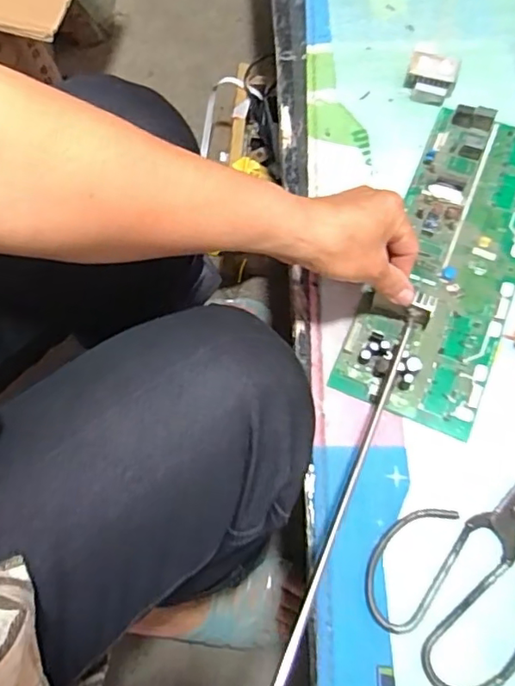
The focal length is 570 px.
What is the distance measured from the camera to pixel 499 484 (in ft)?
1.332

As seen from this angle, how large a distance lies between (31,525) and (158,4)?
0.984 m

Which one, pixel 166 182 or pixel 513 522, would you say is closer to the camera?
pixel 166 182

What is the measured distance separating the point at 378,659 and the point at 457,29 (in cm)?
57.2

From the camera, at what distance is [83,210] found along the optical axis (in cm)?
29.2

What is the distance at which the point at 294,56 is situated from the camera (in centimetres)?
57.4

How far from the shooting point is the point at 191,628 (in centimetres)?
62.1

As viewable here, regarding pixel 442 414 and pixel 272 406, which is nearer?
pixel 272 406

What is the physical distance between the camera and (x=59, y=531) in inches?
11.56

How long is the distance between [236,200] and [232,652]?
530mm

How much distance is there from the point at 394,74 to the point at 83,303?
0.376 meters

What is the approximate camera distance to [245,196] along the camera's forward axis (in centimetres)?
32.8

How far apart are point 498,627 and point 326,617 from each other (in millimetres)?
111

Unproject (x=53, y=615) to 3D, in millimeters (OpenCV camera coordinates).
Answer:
(-99, 132, 299)

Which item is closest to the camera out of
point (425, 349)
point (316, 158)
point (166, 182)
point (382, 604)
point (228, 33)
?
point (166, 182)

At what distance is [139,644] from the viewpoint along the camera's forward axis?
0.664 m

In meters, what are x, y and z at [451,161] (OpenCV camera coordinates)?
(0.178, -0.166, 0.494)

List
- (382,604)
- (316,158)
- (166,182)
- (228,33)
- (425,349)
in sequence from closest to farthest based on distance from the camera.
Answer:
(166,182)
(382,604)
(425,349)
(316,158)
(228,33)

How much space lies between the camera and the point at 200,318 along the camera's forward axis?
1.168 ft

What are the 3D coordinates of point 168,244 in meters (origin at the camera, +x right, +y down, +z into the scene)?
(-0.052, -0.058, 0.331)

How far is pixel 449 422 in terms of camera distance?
0.425 meters

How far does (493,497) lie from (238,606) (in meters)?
0.324

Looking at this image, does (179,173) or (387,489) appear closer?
(179,173)
